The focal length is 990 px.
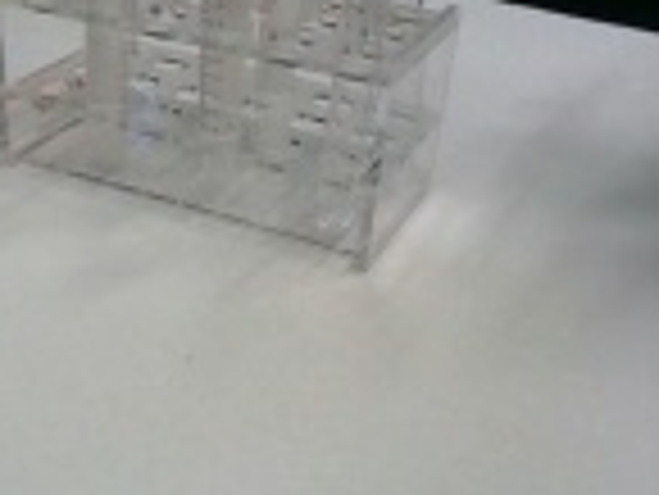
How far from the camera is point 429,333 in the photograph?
315mm

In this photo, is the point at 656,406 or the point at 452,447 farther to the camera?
the point at 656,406

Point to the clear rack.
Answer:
(224, 124)

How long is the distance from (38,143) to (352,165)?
0.131m

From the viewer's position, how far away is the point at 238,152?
13.63 inches

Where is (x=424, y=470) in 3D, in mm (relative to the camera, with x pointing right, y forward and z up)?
(23, 261, -57)

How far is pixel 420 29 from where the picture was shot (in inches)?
13.78

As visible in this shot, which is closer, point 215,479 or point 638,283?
point 215,479

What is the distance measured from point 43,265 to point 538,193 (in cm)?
20.1

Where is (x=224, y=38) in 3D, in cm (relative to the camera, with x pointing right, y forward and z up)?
(-3.6, 33.0, 7.0)

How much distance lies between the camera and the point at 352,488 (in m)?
0.250

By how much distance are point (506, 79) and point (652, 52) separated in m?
0.110

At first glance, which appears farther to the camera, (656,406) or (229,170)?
(229,170)

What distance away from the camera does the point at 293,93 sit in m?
0.327

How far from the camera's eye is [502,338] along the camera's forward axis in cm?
31.8

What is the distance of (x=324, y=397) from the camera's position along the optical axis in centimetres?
28.1

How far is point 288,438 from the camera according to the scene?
0.264 m

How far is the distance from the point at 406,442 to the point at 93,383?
0.287ft
